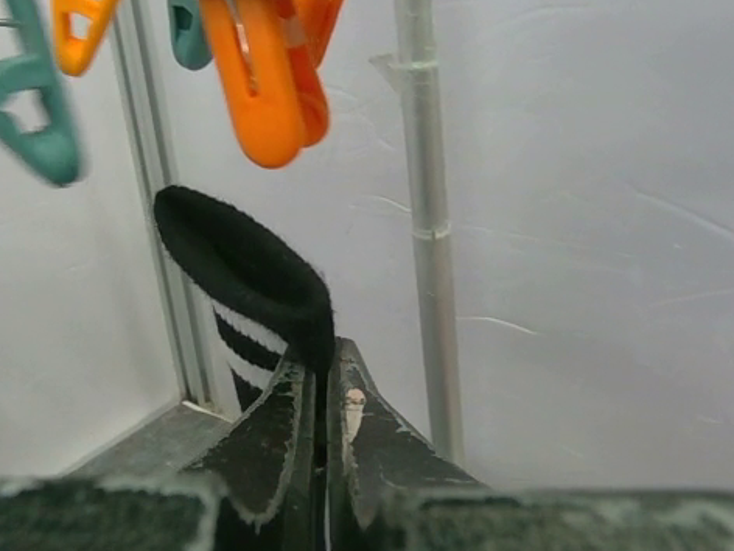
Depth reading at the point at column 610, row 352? 45 centimetres.
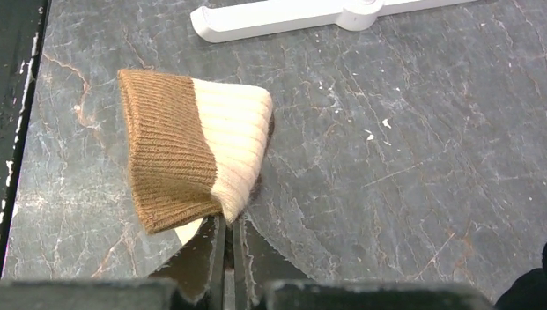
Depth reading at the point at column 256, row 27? 41 centimetres.
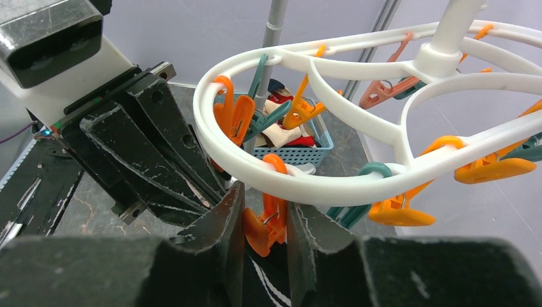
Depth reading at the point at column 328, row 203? 10 centimetres.
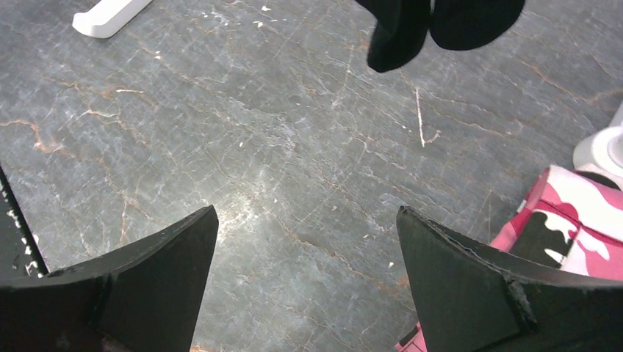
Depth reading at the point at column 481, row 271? 8 centimetres.
